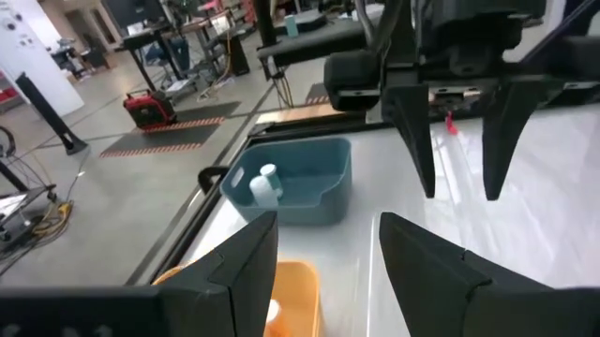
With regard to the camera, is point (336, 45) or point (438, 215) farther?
point (336, 45)

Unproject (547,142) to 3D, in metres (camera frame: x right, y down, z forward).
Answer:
(0.400, -0.047, 0.489)

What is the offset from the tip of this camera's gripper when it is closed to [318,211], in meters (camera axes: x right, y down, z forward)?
(0.012, 0.039, 0.333)

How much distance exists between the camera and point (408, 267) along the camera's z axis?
8.3 cm

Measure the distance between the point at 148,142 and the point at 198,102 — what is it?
0.998 metres

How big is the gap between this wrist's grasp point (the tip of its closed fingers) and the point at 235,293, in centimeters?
5.4

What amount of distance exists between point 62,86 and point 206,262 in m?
5.916

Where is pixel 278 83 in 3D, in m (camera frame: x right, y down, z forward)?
(-0.100, -0.366, 1.264)

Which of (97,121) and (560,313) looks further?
(97,121)

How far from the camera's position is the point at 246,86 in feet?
13.835

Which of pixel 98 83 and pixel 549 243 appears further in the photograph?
pixel 98 83

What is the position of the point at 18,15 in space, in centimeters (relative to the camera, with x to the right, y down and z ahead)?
(-384.6, -211.3, 407.9)

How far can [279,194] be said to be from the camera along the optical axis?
0.547 metres

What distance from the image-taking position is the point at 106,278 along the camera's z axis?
1851mm

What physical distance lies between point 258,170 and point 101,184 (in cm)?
300.3

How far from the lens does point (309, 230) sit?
0.475 m

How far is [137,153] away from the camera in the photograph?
3.327m

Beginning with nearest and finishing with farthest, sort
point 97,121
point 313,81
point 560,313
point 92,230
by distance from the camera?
point 560,313, point 92,230, point 313,81, point 97,121

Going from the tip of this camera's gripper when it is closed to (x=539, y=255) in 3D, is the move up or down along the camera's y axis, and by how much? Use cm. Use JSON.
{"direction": "down", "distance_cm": 7.7}

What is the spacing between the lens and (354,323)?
34.1 cm

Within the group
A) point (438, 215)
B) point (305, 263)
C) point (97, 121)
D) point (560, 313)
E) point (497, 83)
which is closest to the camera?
point (560, 313)

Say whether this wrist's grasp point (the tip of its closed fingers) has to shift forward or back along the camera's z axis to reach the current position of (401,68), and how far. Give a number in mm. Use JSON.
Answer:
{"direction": "forward", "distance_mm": 105}

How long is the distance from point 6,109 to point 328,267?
6664 millimetres

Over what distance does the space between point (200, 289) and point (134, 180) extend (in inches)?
124.55

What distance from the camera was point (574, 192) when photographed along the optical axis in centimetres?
40.1

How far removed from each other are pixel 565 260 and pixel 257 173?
0.460m

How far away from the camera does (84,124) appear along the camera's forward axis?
4.701 metres
